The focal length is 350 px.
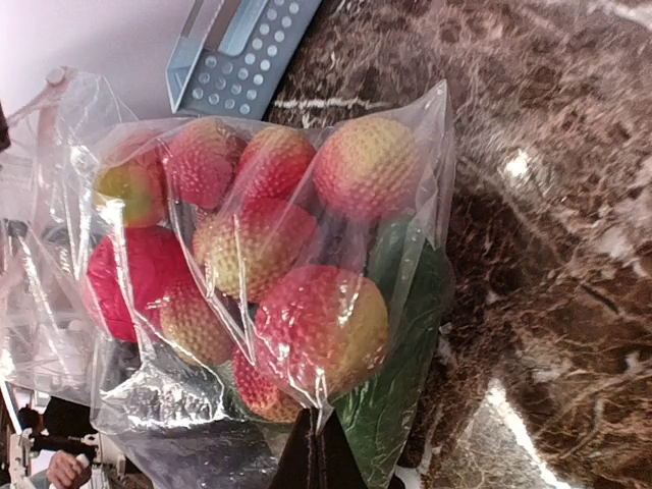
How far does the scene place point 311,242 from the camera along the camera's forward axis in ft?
0.337

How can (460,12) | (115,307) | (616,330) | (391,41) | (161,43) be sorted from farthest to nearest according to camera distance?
(161,43)
(391,41)
(460,12)
(115,307)
(616,330)

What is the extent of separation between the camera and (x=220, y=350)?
114 mm

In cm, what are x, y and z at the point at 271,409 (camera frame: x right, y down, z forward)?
(-1.5, 5.3, 10.4)

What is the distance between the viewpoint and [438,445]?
0.422 ft

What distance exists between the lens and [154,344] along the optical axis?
0.119 m

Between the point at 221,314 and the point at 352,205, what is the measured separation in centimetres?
5.5

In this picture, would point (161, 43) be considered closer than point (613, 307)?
No

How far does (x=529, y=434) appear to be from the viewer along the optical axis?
9.9 cm

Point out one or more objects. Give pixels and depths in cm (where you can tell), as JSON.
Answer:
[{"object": "green vegetable", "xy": [402, 377]}, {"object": "fake food", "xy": [321, 326], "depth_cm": 8.8}]

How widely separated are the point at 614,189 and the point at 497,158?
51 millimetres

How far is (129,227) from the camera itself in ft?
0.393

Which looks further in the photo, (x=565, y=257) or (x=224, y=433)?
(x=224, y=433)

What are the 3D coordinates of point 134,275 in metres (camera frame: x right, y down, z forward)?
(-0.067, 0.011, 0.117)

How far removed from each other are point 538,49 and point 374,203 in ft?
0.349

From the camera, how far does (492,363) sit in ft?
0.387

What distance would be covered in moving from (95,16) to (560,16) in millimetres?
720

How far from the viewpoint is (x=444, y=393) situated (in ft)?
0.434
